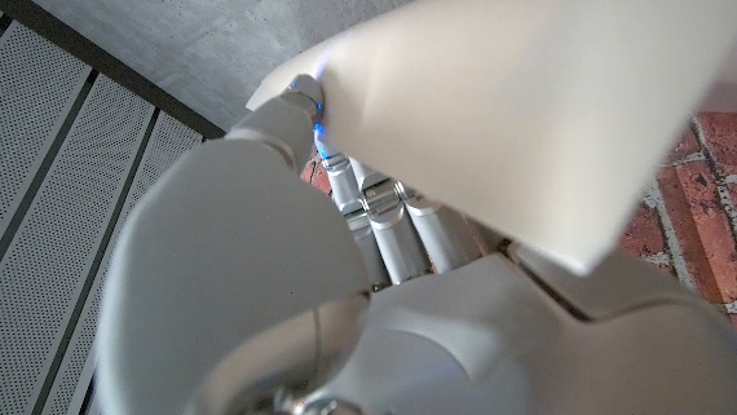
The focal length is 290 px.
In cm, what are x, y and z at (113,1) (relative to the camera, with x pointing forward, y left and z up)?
(88.9, 77.0, 57.1)

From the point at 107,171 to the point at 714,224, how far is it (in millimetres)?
1485

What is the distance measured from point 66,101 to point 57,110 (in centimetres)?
3.9

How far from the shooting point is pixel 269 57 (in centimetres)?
101.7

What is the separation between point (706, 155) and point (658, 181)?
62 mm

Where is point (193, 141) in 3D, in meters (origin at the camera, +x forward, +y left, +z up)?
(1.281, 0.764, 0.265)

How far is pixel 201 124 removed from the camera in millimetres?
1316

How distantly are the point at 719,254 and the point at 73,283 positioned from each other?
1.444m

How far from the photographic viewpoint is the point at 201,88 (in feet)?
3.850

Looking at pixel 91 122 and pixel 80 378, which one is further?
pixel 91 122

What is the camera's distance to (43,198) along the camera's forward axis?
2.830 feet

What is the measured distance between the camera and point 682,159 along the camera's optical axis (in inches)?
15.87

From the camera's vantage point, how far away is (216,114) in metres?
1.304

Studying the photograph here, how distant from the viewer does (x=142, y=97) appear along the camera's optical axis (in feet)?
3.691

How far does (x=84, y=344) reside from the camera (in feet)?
2.939

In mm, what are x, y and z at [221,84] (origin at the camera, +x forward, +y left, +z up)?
(1146, 575, 444)

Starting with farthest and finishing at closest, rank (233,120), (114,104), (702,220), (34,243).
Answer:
(233,120), (114,104), (34,243), (702,220)

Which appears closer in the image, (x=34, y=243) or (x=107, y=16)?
(x=34, y=243)

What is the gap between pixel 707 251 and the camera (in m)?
0.353

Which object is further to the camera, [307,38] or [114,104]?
[114,104]

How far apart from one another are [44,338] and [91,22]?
89.2 centimetres

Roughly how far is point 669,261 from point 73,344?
4.572 feet

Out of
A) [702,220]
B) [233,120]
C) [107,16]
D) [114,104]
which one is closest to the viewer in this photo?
[702,220]
